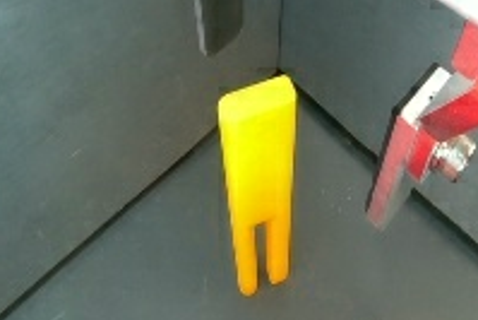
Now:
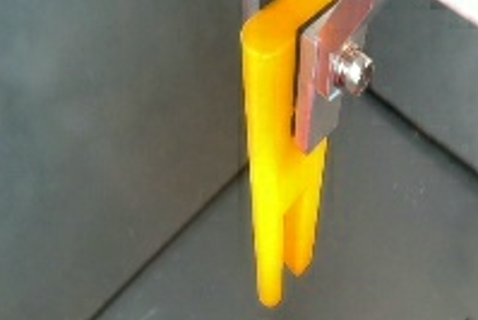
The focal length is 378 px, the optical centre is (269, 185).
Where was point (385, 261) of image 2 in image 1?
[303, 269]
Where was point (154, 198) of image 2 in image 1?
[67, 198]
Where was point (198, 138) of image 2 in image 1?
[117, 138]
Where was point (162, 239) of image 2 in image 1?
[75, 241]
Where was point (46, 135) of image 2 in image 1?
out of view
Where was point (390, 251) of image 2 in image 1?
[309, 259]
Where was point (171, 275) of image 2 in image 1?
[84, 278]
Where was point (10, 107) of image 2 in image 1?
out of view
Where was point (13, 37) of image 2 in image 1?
out of view
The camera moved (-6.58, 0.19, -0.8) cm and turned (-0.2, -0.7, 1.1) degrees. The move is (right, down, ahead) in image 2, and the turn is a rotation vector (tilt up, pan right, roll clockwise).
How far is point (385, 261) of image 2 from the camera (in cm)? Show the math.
Same point in image 1: (303, 269)
Lens distortion: small, but non-square pixels can throw off triangulation
Estimated depth ~ 32.0 cm
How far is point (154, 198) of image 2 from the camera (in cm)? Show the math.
Same point in image 1: (67, 198)
Lens distortion: small
With the camera's turn undone = (67, 198) rotated by (0.2, 0.7, -1.1) degrees = (73, 200)
Disparity in x = 73 - 154 = -81 px
Pixels from centre = 73 - 269 = -196 px
Depth = (focal length * move right - pixels from centre * move ahead) / disparity = (378 * (-6.58) - (-196) * (-0.8)) / (-81) = (-2487.24 - 156.8) / (-81) = -2644.04 / (-81) = 32.6 cm
